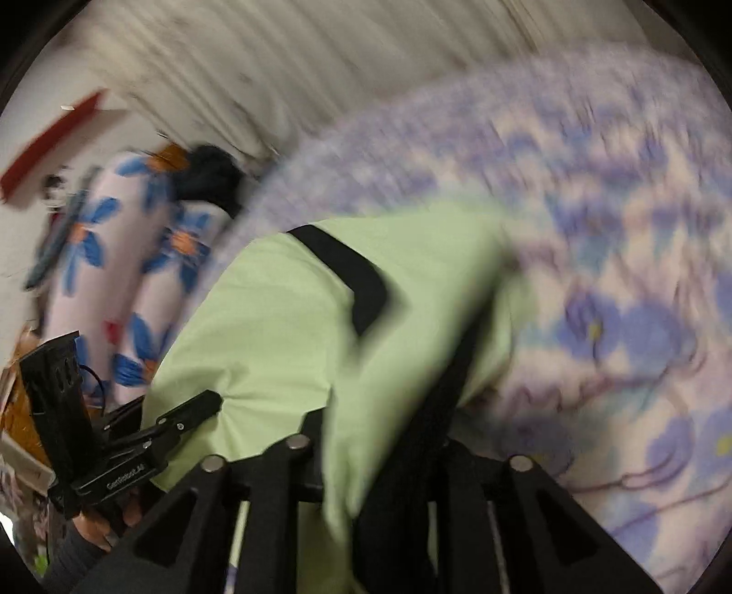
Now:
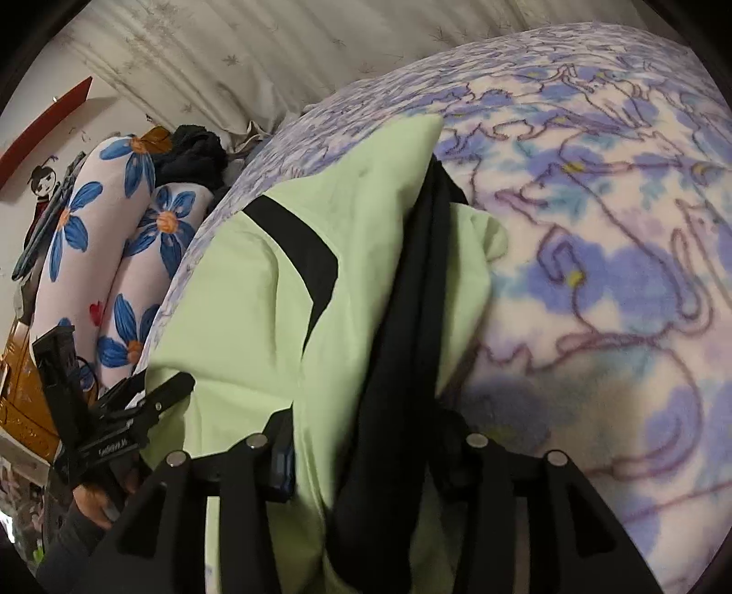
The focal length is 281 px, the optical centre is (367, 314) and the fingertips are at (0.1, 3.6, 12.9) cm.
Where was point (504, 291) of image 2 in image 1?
[538, 343]
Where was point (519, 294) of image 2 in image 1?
[550, 344]
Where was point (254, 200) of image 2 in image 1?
[298, 228]
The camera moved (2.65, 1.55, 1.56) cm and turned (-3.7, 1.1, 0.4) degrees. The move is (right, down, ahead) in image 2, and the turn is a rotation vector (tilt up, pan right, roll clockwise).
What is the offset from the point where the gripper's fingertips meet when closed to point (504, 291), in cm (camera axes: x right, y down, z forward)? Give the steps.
In image 1: (538, 343)
Lens distortion: too large to triangulate
Depth by eye ≈ 11.5 cm
Right of the camera ≈ 6.2 cm
Down from the camera ≈ -1.0 cm
From the fingertips = (right, down, depth) - fingertips = (6.2, -1.0, 11.5) - (0.1, 3.6, 12.9) = (6.1, -4.6, -1.4) cm
If I closed now, would that point be between the fingertips? no
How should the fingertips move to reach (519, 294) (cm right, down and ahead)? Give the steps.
In image 1: (550, 344)
Lens distortion: too large to triangulate
Depth by eye ≈ 11.0 cm
Right of the camera ≈ 6.6 cm
Down from the camera ≈ -0.9 cm
From the fingertips = (right, down, depth) - fingertips = (6.6, -0.9, 11.0) - (0.1, 3.6, 12.9) = (6.5, -4.5, -1.9) cm
If I closed now, would that point be between the fingertips? no
